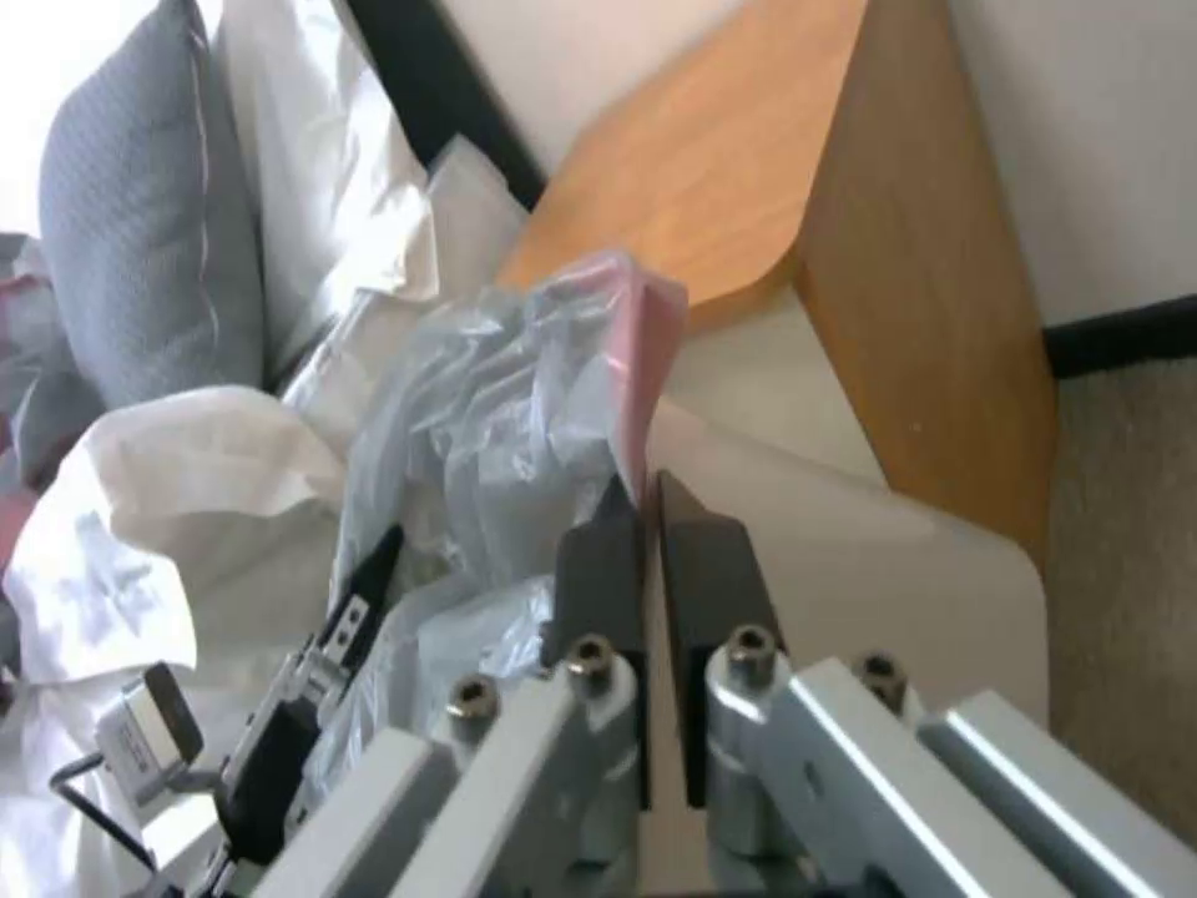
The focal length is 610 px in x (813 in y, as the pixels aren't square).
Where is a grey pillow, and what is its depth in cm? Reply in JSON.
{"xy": [147, 220], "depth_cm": 60.6}
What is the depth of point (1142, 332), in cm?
61.3
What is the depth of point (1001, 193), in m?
0.588
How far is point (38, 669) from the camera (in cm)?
47.0
